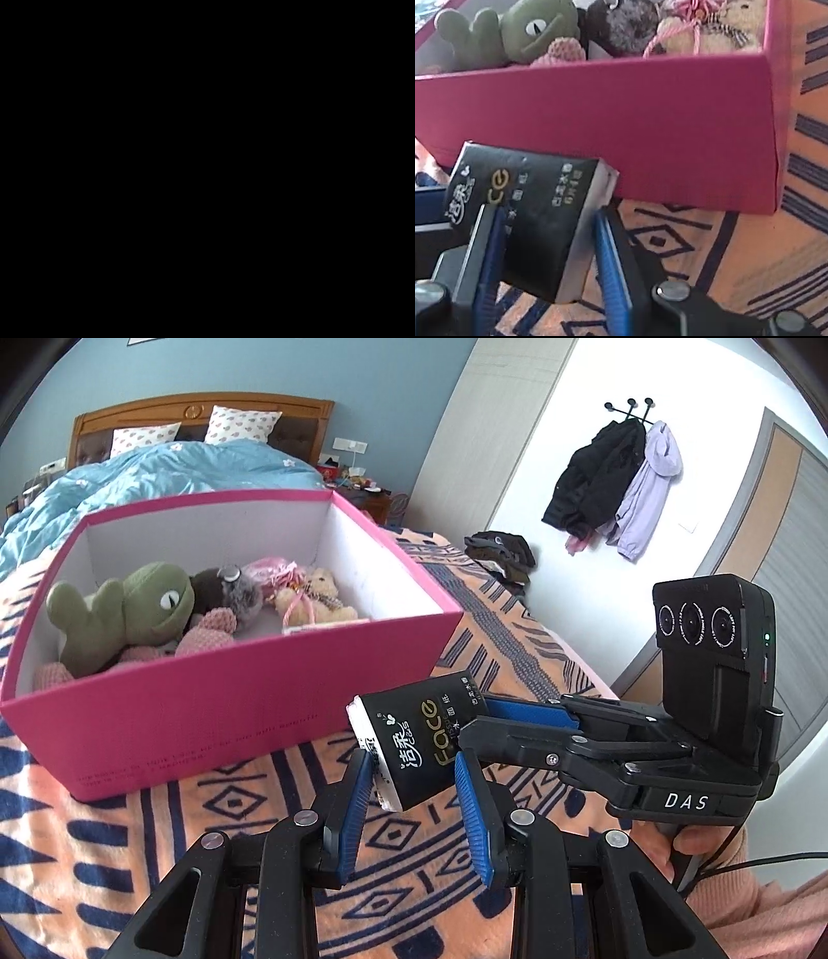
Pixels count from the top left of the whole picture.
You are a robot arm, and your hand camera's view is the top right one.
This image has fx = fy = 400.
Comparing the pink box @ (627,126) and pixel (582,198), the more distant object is the pink box @ (627,126).
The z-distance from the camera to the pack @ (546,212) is twelve centimetres.
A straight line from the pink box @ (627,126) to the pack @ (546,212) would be eight centimetres long.
